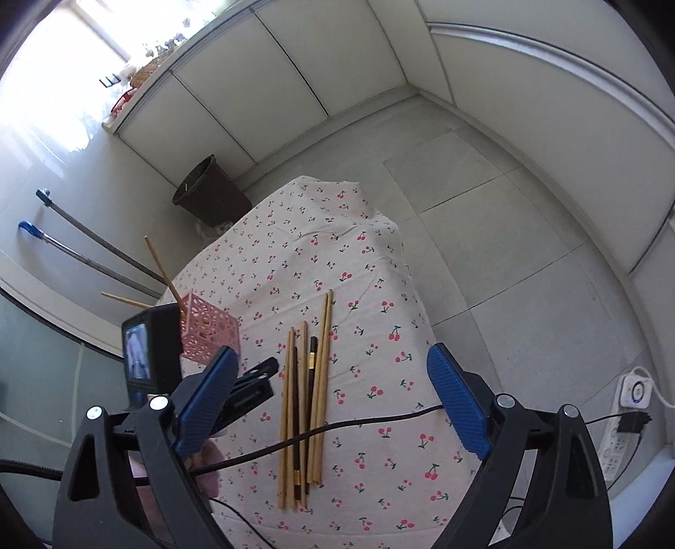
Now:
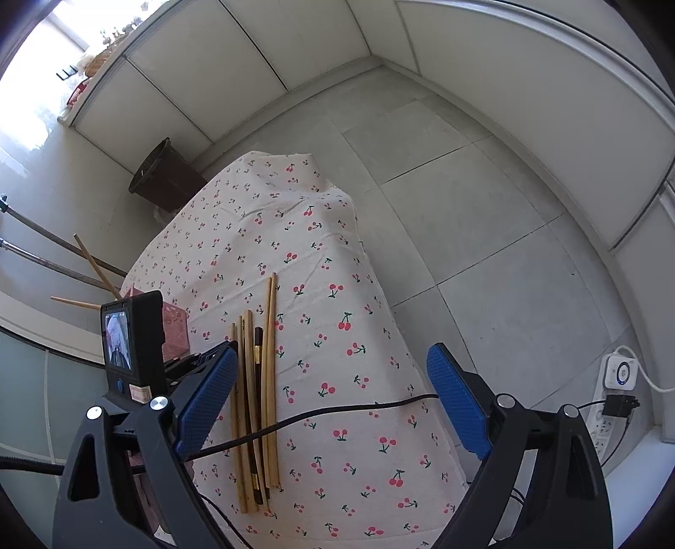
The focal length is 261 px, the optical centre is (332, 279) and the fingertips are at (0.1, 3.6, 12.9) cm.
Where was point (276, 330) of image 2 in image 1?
[330, 340]
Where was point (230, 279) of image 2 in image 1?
[286, 292]
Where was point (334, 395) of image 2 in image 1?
[381, 397]
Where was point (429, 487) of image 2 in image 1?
[460, 481]
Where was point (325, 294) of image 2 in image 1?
[378, 309]
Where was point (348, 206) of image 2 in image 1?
[395, 233]
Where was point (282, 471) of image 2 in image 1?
[324, 468]
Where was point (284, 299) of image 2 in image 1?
[339, 313]
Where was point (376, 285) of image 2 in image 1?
[420, 304]
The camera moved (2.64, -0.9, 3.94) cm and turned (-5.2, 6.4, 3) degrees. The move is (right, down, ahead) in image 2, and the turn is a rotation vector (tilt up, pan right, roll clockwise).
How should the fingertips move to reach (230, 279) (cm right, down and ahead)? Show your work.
Same point in image 1: (286, 292)
Lens distortion: too large to triangulate
Depth ~ 32.7 cm
Right of the camera ~ -13.6 cm
Down from the camera ~ 0.0 cm
Offset = (right, down, depth) - fingertips = (-13.6, 0.0, 32.7) - (0.1, 3.6, 12.9) = (-13.7, -3.6, 19.8) cm
If I closed now, would that point be between the fingertips? no
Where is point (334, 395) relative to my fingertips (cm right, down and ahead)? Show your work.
Same point in image 1: (381, 397)
Lens distortion: too large to triangulate
Depth ~ 21.9 cm
Right of the camera ~ 0.2 cm
Down from the camera ~ 10.5 cm
Offset = (right, down, depth) - fingertips = (0.2, 10.5, 21.9) - (0.1, 3.6, 12.9) = (0.1, 6.9, 9.0) cm
If I closed now, would that point be between the fingertips? no
